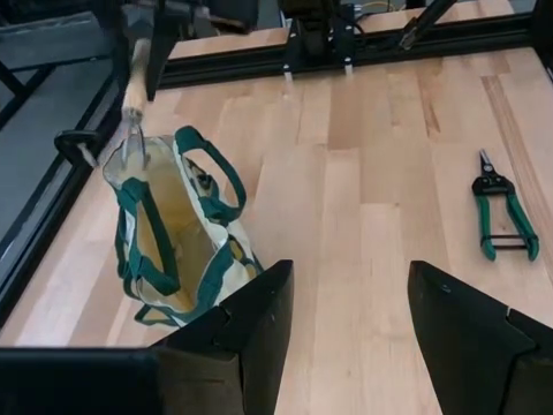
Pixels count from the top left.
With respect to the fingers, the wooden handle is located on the left.
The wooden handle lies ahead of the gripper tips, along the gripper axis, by 20.7 cm.
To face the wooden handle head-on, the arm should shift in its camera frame up.
